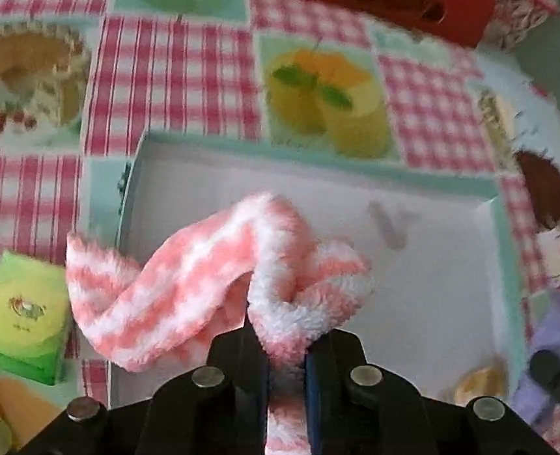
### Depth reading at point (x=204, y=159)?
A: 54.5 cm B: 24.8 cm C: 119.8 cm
B

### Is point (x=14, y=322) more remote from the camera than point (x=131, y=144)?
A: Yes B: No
B

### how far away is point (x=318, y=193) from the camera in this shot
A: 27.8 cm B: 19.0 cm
A

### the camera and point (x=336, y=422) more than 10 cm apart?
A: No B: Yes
A

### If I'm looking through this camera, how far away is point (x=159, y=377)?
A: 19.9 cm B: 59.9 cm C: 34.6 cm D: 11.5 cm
A

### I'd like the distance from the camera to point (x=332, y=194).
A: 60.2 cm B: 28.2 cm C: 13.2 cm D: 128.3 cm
B

